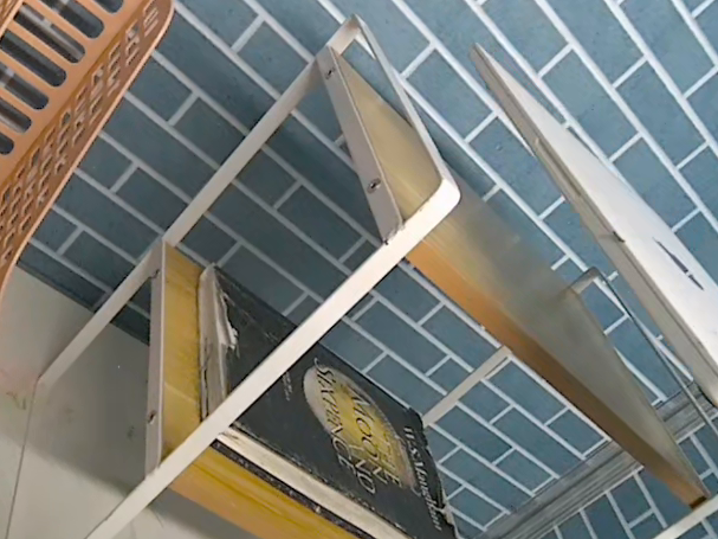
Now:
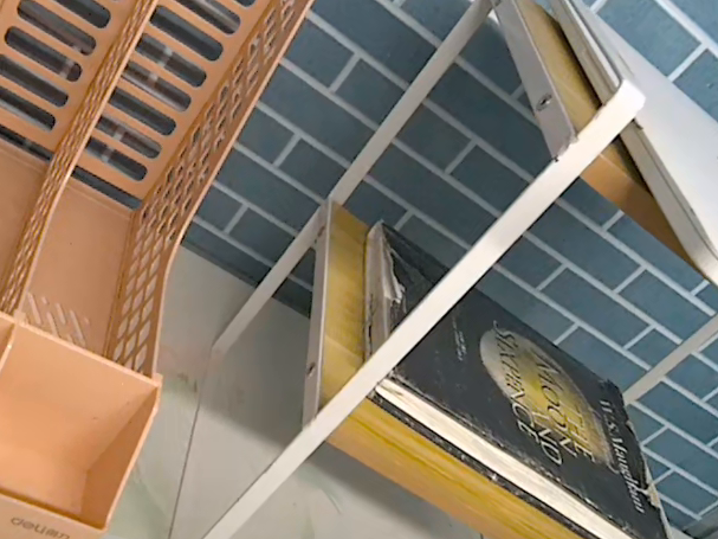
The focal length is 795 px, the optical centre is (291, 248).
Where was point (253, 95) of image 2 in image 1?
[96, 124]
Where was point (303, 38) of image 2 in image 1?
[146, 74]
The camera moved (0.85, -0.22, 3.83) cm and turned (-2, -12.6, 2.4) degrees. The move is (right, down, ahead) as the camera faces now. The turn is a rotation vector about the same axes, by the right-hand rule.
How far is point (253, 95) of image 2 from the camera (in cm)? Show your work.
In image 1: (96, 124)
Lens distortion: small, but non-square pixels can throw off triangulation
Depth by eye: about 51.4 cm
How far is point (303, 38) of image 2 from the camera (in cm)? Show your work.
In image 1: (146, 74)
Lens distortion: small, but non-square pixels can throw off triangulation
Depth by eye: about 61.9 cm
